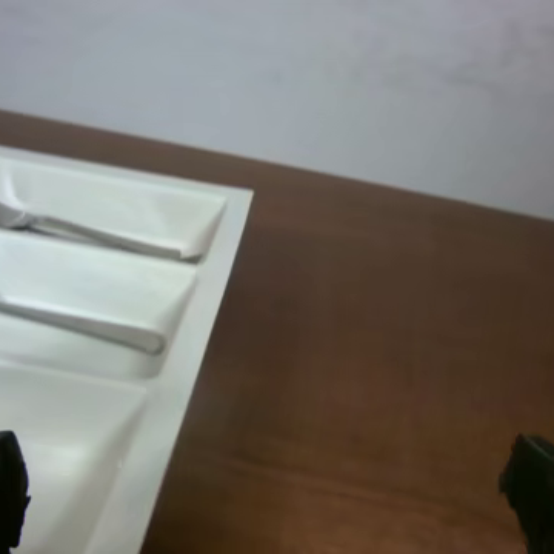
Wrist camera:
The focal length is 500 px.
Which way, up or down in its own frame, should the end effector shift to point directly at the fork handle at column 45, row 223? Down.
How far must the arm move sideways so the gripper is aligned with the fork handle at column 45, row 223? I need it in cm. Left by 18.8 centimeters.
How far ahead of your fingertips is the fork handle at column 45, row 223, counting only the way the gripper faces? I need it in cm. 32.8 centimeters.
